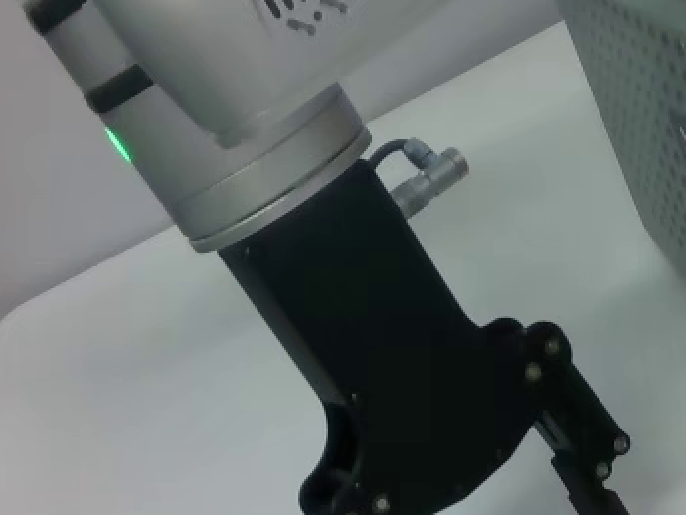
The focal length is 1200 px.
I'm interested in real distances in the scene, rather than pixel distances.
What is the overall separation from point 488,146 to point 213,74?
0.427 m

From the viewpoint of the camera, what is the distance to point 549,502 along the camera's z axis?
43.4 cm

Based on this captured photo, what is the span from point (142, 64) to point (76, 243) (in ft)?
1.727

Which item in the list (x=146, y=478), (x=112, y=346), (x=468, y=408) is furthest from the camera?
(x=112, y=346)

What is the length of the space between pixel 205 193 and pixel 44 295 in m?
0.524

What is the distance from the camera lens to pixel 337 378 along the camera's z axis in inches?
12.78

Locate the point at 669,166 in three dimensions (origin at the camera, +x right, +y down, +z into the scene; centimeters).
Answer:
(11.7, -3.3, 42.8)

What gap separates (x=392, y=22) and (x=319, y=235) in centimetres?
5.9

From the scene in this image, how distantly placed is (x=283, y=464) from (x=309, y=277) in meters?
0.229

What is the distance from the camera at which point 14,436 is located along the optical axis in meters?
0.664

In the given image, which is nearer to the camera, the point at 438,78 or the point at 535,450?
the point at 535,450

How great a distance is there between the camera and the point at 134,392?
0.642m

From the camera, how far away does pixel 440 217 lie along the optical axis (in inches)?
25.58

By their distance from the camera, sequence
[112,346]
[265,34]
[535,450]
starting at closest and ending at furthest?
[265,34], [535,450], [112,346]

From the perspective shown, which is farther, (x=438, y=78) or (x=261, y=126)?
(x=438, y=78)

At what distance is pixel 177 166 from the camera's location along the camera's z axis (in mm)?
305

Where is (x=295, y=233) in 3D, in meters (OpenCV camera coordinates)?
(-0.012, -0.006, 0.313)

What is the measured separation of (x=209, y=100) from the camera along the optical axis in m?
0.287

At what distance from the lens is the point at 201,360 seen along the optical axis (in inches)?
25.12

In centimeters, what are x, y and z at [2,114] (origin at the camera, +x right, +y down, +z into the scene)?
(-20.2, -8.5, 75.2)

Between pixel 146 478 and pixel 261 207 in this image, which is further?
pixel 146 478

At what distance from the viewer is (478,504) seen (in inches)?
17.75

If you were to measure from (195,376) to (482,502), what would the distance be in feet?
0.720
